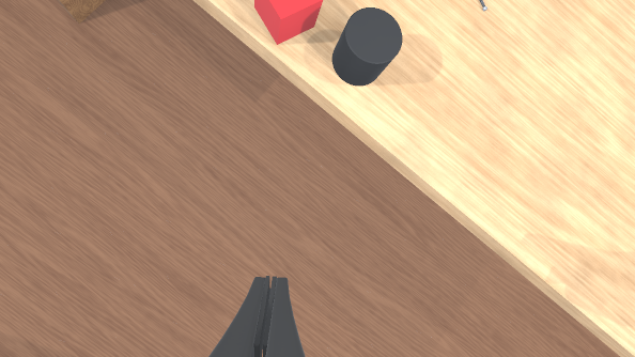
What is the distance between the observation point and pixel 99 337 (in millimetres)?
833

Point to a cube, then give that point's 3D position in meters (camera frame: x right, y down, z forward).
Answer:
(288, 11), at (-0.026, -0.145, 0.302)

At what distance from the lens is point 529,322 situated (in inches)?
41.57

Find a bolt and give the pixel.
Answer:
[481,1]

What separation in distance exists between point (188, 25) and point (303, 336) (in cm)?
91.5

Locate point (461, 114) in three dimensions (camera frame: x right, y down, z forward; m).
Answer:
(0.152, -0.067, 0.371)

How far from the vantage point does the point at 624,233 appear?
1.283ft

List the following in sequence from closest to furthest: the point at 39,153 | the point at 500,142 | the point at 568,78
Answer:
the point at 500,142, the point at 568,78, the point at 39,153

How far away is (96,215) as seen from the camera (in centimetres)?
86.7

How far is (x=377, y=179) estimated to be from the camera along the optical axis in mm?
1023

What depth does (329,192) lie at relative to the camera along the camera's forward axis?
99.0 centimetres

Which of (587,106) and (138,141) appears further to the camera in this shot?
(138,141)

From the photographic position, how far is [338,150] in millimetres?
1012

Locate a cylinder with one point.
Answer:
(367, 46)

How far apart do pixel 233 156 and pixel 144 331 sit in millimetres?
496

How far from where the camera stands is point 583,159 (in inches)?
15.48

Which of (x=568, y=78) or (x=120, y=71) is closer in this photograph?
(x=568, y=78)

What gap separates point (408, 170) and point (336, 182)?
0.639 m

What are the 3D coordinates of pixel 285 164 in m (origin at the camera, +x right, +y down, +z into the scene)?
(-0.089, -0.040, 0.977)

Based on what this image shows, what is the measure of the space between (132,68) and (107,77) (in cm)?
6.6
